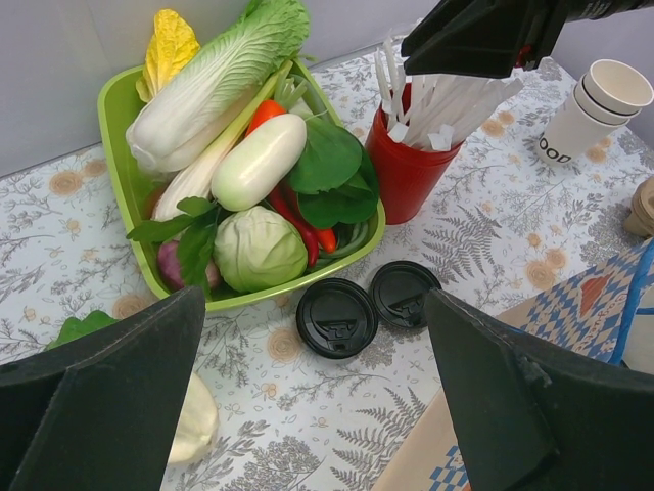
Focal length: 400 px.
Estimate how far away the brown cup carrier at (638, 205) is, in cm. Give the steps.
True size ≈ 6.9 cm
Endpoints: (638, 187), (638, 234)
Size in the image = 234 - 187 = 47 px
Distance from the camera = focal length · true size / size in the image = 400 · 6.9 / 47 = 58.7 cm
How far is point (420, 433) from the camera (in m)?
0.44
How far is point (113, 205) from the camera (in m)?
0.52
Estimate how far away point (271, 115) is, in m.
0.47
